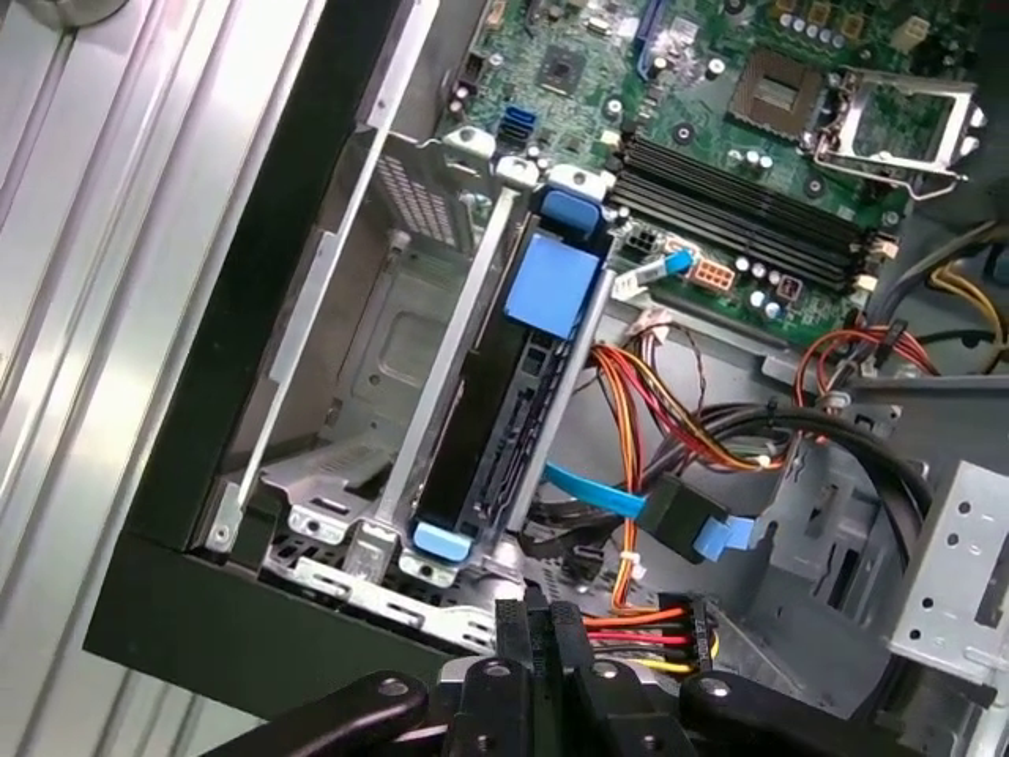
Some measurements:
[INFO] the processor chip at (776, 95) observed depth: 12.8 in
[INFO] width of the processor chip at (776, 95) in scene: 1.7 in
